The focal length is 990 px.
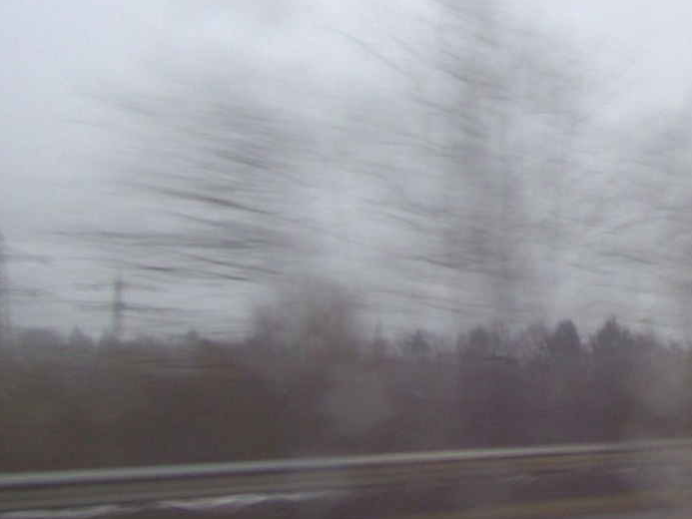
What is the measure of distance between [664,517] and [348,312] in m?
5.11

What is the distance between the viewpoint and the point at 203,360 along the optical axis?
45.9ft

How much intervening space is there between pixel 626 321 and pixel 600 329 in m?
0.92

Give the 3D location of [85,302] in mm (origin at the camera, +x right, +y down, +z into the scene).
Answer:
(-3679, 646, 15251)

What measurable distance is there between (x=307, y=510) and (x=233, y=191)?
13.7 feet

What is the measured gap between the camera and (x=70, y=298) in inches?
606

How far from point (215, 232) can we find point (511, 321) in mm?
6651

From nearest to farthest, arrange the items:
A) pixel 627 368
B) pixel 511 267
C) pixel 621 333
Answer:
pixel 621 333 → pixel 627 368 → pixel 511 267

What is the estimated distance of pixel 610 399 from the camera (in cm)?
1614

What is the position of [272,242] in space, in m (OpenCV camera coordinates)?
(-0.98, -0.21, 14.42)

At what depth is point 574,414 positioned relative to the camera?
16593 mm

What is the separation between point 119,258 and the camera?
51.0 feet

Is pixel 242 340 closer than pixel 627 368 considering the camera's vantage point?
Yes

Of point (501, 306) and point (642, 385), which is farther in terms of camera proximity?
point (501, 306)

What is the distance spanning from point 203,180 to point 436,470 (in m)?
5.82

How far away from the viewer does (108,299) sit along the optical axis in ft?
49.8

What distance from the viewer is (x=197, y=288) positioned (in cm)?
1413

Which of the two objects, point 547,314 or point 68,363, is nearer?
point 68,363

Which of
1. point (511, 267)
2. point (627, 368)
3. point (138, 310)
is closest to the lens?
point (138, 310)

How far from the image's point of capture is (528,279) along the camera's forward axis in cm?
1907

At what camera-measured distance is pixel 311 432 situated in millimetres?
13506

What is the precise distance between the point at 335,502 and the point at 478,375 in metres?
4.93

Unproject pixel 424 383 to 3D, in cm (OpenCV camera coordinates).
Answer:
(120, 180, 1500)
